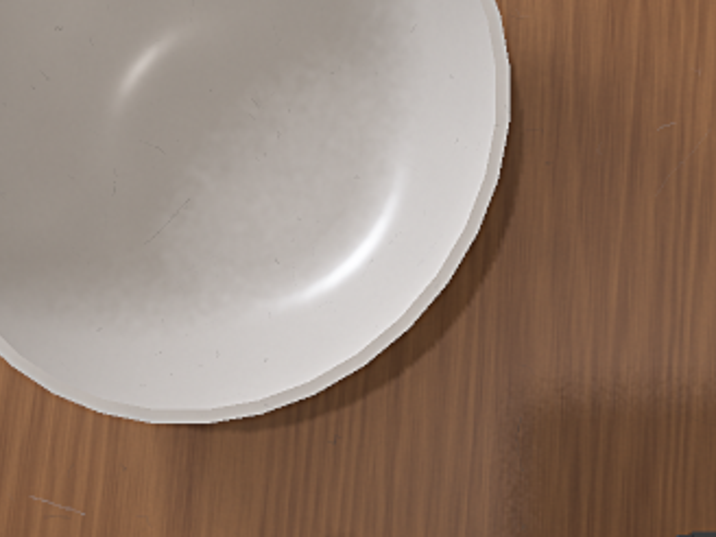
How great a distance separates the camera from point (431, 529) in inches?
9.25

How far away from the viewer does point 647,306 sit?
0.232 m

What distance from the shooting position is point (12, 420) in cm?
27.0

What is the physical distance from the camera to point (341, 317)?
0.236m

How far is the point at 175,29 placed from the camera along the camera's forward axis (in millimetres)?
273

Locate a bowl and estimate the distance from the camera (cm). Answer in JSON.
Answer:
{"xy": [212, 123], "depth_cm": 26.8}

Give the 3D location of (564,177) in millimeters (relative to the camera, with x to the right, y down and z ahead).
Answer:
(52, -23, 244)

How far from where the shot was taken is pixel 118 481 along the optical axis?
0.847 ft

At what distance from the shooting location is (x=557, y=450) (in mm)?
231

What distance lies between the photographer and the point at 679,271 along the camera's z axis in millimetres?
232
